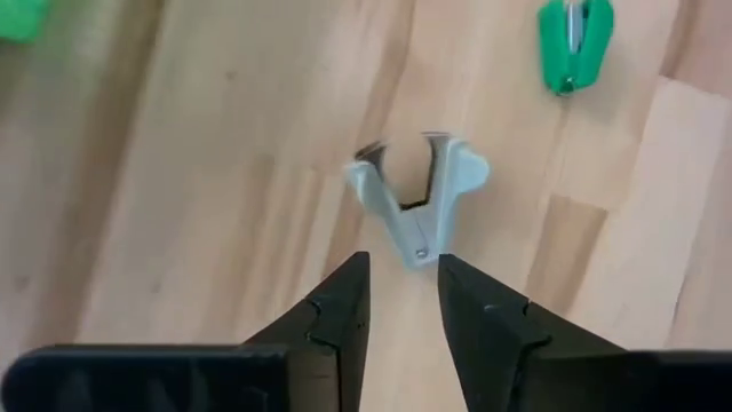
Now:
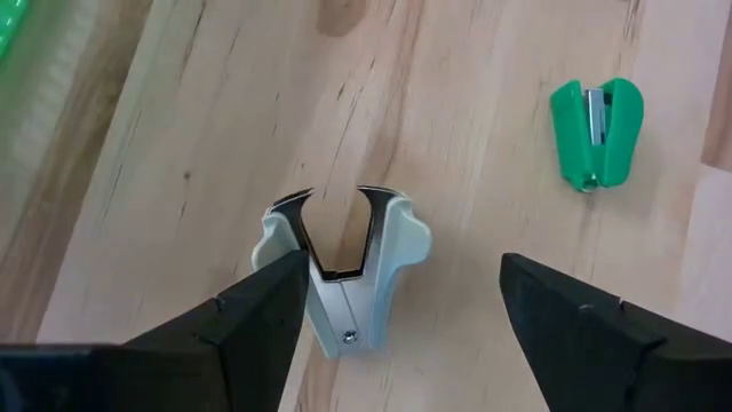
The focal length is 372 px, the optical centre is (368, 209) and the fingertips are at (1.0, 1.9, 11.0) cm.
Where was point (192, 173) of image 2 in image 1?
[233, 73]
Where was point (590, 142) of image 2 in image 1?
[568, 50]
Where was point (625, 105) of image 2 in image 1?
[599, 18]
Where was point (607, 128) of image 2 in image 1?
[583, 38]
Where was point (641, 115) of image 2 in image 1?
[612, 25]
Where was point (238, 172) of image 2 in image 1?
[274, 74]
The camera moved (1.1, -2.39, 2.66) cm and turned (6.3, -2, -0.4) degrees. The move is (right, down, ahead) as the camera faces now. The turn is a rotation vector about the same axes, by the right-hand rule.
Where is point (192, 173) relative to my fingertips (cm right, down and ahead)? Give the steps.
Match in image 1: (233, 73)
Lens distortion: small
With the camera's turn undone = (233, 73) rotated by (-6.3, 2, 0.4) degrees = (252, 118)
Disparity in x = 252 - 192 = 60 px
Pixels from centre = 252 - 368 = -116 px
Depth = (focal length * move right - pixels from centre * move ahead) / disparity = (372 * 1.1 - (-116) * 2.66) / 60 = (409.2 - (-308.56)) / 60 = 717.76 / 60 = 12.0 cm
Right of the camera = (x - centre x) * depth / focal length = (192 - 368) * 12.0 / 372 = -5.7 cm
Down from the camera = (y - centre y) * depth / focal length = (173 - 209) * 12.0 / 372 = -1.2 cm
Offset = (right, down, depth) - fingertips = (-5.7, -1.2, 12.0) - (1.0, 1.9, 11.0) = (-6.7, -3.1, 1.0) cm
If I closed now, would that point be between the fingertips? no
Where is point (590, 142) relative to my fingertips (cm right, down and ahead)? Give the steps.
Match in image 1: (568, 50)
Lens distortion: small
With the camera's turn undone = (568, 50) rotated by (-6.3, 2, 0.4) degrees = (578, 95)
Disparity in y = 95 - 142 = -47 px
Pixels from centre = 95 - 209 = -114 px
Depth = (focal length * move down - pixels from centre * move ahead) / disparity = (372 * (-2.39) - (-114) * 2.66) / (-47) = (-889.08 - (-303.24)) / (-47) = -585.84 / (-47) = 12.5 cm
Right of the camera = (x - centre x) * depth / focal length = (590 - 368) * 12.5 / 372 = 7.5 cm
Down from the camera = (y - centre y) * depth / focal length = (142 - 209) * 12.5 / 372 = -2.3 cm
Offset = (right, down, depth) - fingertips = (7.5, -2.3, 12.5) - (1.0, 1.9, 11.0) = (6.5, -4.2, 1.5) cm
If I closed now, would that point be between the fingertips? no
